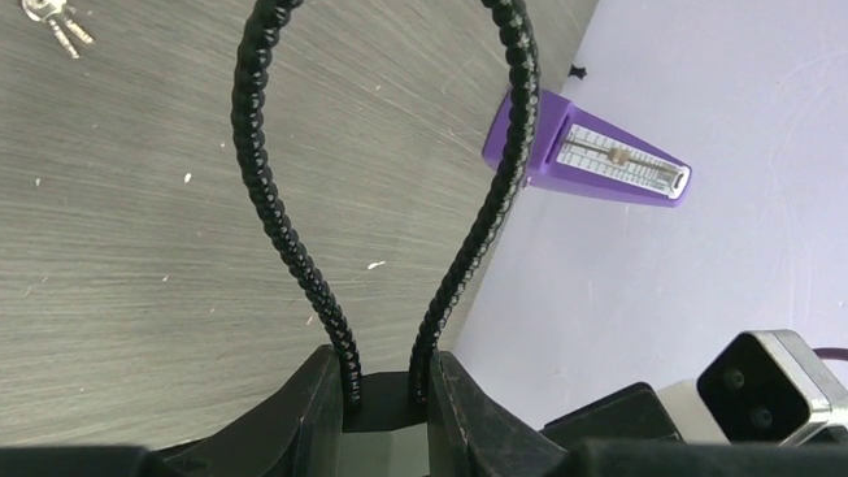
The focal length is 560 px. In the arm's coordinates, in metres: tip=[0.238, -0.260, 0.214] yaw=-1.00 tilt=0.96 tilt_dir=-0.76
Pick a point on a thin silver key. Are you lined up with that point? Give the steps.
Thin silver key: at (44, 7)
Going straight down, the gripper lands at: (379, 359)
Offset right in the picture ≈ 0.038 m, ignoring height (the point only appears left of the landing spot because of the viewpoint)
Offset up in the picture ≈ 0.055 m
Picture right, in the arm's axes = (cos(yaw), sin(yaw)) = (cos(-1.00), sin(-1.00)) = (0.540, -0.841)
Picture up, in the arm's axes = (-sin(yaw), cos(yaw)) = (0.841, 0.540)
Move = offset right * picture right + offset up * picture up = 0.038 * (0.540, -0.841) + 0.055 * (0.841, 0.540) = (0.067, -0.002) m
New position = tip + move = (0.238, -0.260) + (0.067, -0.002) = (0.305, -0.262) m
Distance to move = sqrt(0.067^2 + (-0.002)^2) = 0.067 m
Lined up (within 0.02 m)? 0.067 >= 0.02, so no
